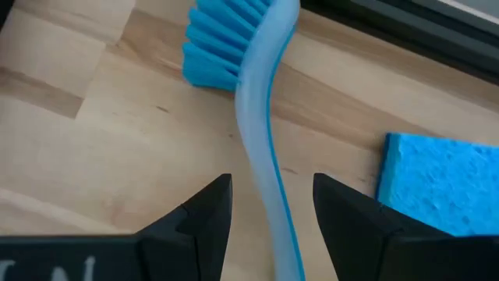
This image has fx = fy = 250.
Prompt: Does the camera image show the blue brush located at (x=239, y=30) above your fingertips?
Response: Yes.

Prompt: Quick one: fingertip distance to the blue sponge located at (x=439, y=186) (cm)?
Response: The blue sponge located at (x=439, y=186) is 9.5 cm away.

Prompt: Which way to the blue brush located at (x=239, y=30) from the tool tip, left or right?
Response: Left, no doubt.

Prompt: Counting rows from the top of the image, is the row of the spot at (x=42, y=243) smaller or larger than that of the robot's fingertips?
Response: The row number is larger for the spot at (x=42, y=243).

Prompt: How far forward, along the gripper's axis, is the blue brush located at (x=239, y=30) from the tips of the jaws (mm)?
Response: Looks like 31 mm.

